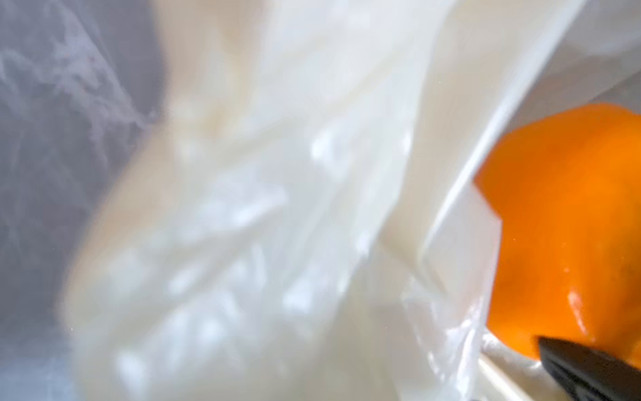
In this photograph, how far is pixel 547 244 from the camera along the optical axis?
124mm

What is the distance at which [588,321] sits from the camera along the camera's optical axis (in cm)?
11.9

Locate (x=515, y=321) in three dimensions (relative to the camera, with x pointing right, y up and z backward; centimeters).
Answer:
(5.8, -3.3, -13.3)

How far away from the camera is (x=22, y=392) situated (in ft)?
0.44

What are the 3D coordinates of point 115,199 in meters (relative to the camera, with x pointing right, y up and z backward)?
(-0.056, 0.001, -0.132)

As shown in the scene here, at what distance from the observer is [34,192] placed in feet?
0.42

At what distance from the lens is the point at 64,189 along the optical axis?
0.425 feet

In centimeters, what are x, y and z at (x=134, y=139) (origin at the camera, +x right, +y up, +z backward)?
(-5.1, 1.6, -13.1)

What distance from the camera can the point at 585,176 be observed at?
12.1 centimetres

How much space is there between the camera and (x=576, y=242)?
11.7cm

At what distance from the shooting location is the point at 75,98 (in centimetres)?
12.7

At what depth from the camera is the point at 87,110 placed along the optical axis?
5.03 inches
